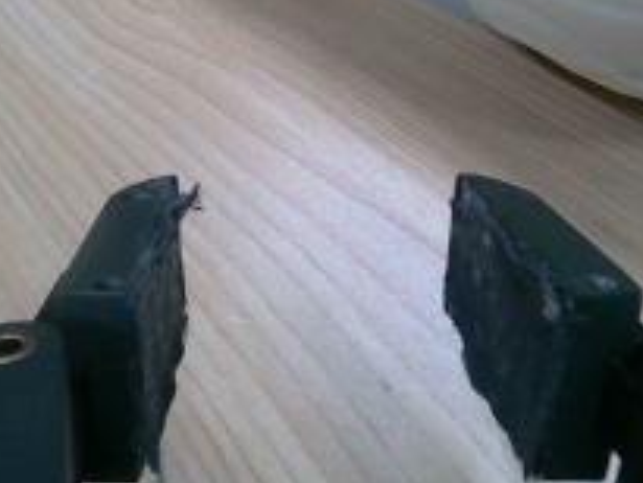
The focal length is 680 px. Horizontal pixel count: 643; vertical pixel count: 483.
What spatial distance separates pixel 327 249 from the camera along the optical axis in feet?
0.58

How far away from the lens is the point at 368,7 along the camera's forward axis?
215mm

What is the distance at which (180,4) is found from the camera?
233 mm

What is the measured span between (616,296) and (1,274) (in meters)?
0.17

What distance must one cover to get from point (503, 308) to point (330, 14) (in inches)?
6.05

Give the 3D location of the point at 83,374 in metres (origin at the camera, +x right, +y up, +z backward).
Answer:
(-0.026, -0.014, -0.072)

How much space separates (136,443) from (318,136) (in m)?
0.13

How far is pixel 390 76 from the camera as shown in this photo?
0.20 m

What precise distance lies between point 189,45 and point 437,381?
136mm

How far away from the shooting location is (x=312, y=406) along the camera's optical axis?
0.16 m

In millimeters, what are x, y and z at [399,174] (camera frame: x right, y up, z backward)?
(20, 18, -184)

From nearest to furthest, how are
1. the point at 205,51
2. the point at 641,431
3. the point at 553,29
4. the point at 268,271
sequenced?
the point at 641,431, the point at 553,29, the point at 268,271, the point at 205,51

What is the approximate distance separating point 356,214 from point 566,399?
10.6cm

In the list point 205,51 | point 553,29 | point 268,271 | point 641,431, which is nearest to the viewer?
point 641,431

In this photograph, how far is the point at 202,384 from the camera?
0.541ft

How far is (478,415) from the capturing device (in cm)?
15.2

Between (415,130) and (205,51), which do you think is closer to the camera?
(415,130)

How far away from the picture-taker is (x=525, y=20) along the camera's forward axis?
158mm

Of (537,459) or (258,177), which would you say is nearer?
(537,459)

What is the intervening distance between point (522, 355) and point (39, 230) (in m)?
0.15

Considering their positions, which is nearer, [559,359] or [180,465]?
[559,359]

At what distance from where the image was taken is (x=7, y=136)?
0.710 ft

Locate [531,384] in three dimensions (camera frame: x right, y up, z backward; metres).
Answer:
(0.024, -0.016, -0.082)
